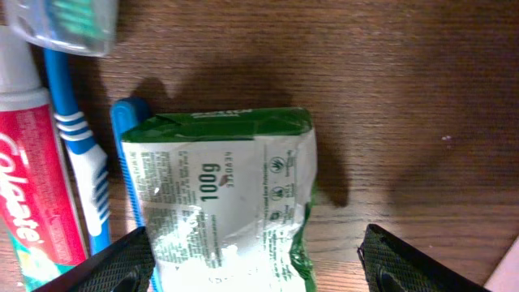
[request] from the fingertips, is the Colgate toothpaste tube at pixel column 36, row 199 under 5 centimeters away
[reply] no
